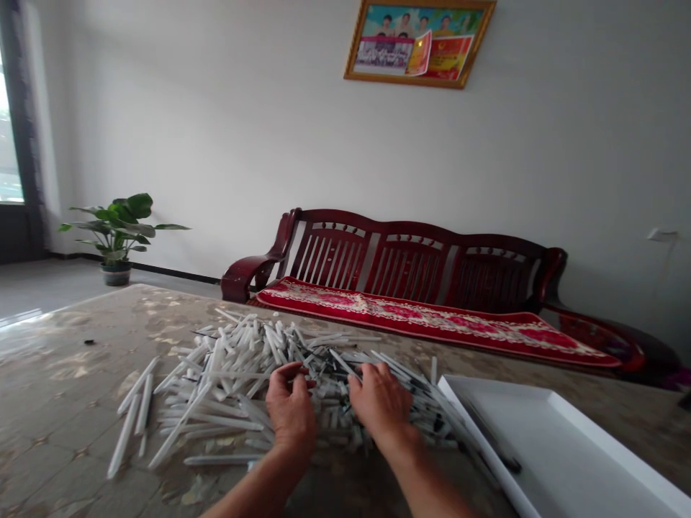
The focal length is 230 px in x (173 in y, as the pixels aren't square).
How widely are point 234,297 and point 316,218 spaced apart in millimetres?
838

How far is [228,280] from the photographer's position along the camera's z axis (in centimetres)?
93.7

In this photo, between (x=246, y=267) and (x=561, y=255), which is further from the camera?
(x=561, y=255)

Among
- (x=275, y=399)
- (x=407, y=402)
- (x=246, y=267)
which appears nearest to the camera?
(x=275, y=399)

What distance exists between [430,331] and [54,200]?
2.96 metres

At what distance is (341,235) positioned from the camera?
1.49m

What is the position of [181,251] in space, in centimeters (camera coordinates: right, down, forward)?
(-123.3, -7.4, 157.3)

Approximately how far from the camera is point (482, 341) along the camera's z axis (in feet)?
3.43

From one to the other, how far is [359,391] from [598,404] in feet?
2.10

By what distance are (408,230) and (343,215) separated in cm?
44.7

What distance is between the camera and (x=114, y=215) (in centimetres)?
127.8

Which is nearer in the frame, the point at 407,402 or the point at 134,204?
the point at 407,402

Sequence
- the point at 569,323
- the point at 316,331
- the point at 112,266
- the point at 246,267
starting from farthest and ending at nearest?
the point at 112,266
the point at 569,323
the point at 246,267
the point at 316,331

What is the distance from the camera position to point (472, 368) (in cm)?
62.5

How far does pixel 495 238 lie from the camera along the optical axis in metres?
1.56

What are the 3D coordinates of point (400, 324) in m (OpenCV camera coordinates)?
(0.232, 0.383, 1.038)

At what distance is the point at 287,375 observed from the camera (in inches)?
14.19

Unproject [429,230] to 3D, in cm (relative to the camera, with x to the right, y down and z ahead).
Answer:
(53.0, -24.8, 152.3)

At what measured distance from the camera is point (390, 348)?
2.084 ft

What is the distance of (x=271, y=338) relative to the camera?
0.49 m

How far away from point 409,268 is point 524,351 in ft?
2.39

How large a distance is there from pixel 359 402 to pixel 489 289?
1.50 metres

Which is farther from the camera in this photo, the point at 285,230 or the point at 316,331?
the point at 285,230
